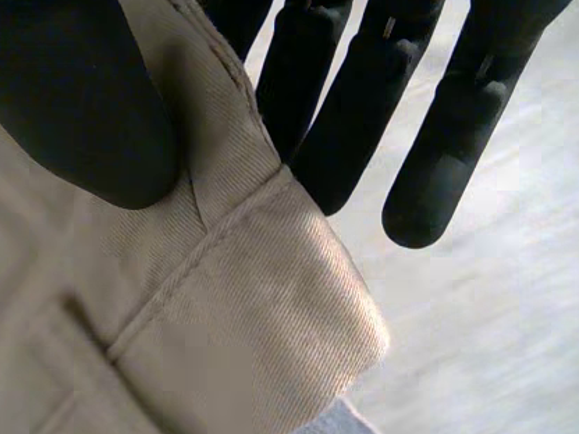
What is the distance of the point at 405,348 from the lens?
58.8cm

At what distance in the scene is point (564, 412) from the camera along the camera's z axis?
1.997 feet

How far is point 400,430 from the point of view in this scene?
0.546 metres

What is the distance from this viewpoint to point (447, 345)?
1.979 ft

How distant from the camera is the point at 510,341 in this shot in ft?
2.065

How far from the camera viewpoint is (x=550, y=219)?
0.731 metres

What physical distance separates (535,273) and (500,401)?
0.567 ft

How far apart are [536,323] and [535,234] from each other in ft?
0.393

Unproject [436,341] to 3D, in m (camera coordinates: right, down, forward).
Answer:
(0.158, 0.135, 0.602)

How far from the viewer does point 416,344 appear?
1.947 ft

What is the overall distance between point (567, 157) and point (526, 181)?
0.300 feet

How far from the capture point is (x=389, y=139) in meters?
0.715

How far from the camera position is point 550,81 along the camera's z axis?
856mm

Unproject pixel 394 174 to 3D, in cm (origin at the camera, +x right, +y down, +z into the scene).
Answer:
(12.8, -5.2, 68.8)

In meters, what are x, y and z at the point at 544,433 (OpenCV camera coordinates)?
(0.269, 0.229, 0.590)
